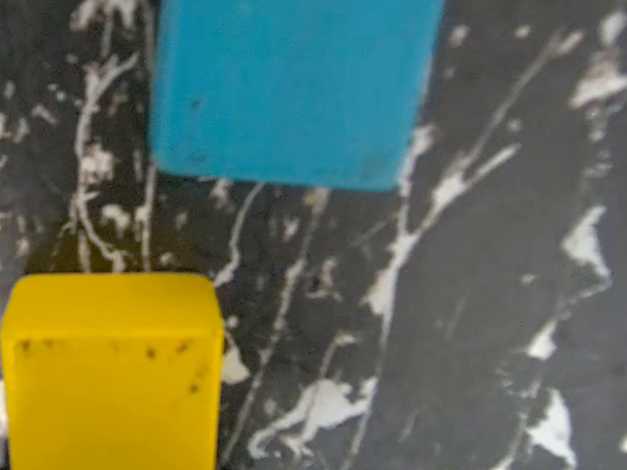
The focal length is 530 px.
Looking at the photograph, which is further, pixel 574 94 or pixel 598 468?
pixel 598 468

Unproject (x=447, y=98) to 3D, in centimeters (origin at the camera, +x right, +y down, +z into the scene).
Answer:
(1.6, -1.7, 8.2)

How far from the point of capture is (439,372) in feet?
0.331

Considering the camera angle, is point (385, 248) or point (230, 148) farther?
point (385, 248)

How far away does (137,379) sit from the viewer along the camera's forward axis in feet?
0.208

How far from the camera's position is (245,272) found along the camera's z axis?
82 mm

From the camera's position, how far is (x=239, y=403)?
0.300 feet

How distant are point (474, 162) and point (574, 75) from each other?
16 millimetres

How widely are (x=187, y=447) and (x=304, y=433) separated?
1.27 inches

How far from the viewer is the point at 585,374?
110 millimetres

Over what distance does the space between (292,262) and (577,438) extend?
62 millimetres

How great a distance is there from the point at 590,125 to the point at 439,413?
0.155 ft

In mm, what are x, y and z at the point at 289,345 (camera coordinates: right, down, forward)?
(-5, 16, 90)

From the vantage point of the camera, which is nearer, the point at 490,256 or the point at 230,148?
the point at 230,148

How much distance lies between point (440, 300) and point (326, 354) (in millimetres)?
19

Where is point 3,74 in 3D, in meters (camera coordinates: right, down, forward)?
(-0.039, -0.019, 0.060)

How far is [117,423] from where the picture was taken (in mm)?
64

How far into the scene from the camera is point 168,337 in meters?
0.063

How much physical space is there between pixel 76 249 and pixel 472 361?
6.6 centimetres

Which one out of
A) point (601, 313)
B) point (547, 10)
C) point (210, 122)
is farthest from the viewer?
point (601, 313)

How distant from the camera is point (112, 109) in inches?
2.61

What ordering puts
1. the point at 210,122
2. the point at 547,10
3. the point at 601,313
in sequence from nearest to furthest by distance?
the point at 210,122 < the point at 547,10 < the point at 601,313

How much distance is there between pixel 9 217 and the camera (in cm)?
6.7
